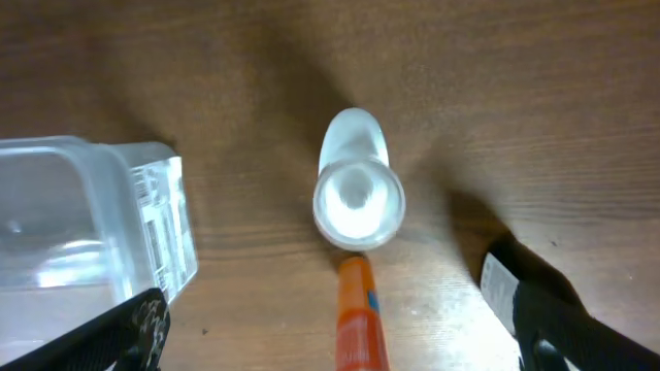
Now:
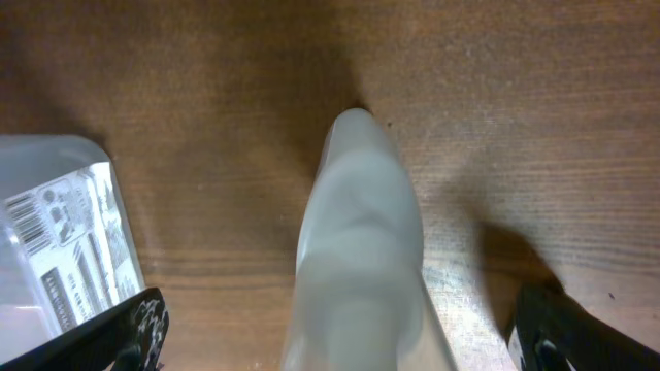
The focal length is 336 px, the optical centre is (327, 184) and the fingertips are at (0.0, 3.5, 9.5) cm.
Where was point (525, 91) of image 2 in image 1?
[463, 93]
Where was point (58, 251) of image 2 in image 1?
[154, 209]
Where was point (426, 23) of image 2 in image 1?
[392, 53]
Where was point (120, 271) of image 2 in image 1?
[184, 238]
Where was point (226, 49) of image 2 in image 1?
[261, 78]
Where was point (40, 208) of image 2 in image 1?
[146, 179]
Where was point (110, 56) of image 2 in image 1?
[183, 88]
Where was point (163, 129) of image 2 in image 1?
[217, 135]
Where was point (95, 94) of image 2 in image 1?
[171, 113]
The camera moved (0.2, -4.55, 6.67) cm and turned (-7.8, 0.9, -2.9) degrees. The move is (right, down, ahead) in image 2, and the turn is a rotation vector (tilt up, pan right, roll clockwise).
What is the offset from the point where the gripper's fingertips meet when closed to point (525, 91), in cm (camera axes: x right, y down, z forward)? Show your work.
Match in image 1: (463, 93)
Lens distortion: small
With the camera's turn undone = (463, 93) rotated by (7.8, -0.9, 2.9) degrees = (469, 50)
Disparity in x = 469 - 525 = -56 px
Pixels from centre = 469 - 327 = 142 px
Depth = (focal length * move right - pixels from centre * move ahead) / disparity = (336 * 0.2 - 142 * 6.67) / (-56) = (67.2 - 947.14) / (-56) = -879.94 / (-56) = 15.7 cm
Right of the camera ≈ 9.4 cm
Down from the camera ≈ -4.4 cm
Offset = (right, down, depth) - fingertips = (9.4, -4.4, 15.7) - (0.0, 3.5, 9.5) = (9.4, -7.9, 6.2) cm
Between the fingers? no
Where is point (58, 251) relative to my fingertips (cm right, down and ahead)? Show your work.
Match in image 1: (154, 209)
Lens distortion: small
With the camera's turn undone = (154, 209) rotated by (7.8, -0.9, 2.9) degrees = (147, 154)
Disparity in y = 154 - 251 = -97 px
Pixels from centre = 154 - 184 = -30 px
Depth = (focal length * move down - pixels from centre * move ahead) / disparity = (336 * (-4.55) - (-30) * 6.67) / (-97) = (-1528.8 - (-200.1)) / (-97) = -1328.7 / (-97) = 13.7 cm
Right of the camera = (x - centre x) * depth / focal length = (58 - 327) * 13.7 / 336 = -11.0 cm
Down from the camera = (y - centre y) * depth / focal length = (251 - 184) * 13.7 / 336 = 2.7 cm
Offset = (right, down, depth) - fingertips = (-11.0, 2.7, 13.7) - (0.0, 3.5, 9.5) = (-11.0, -0.8, 4.2) cm
Between the fingers? no
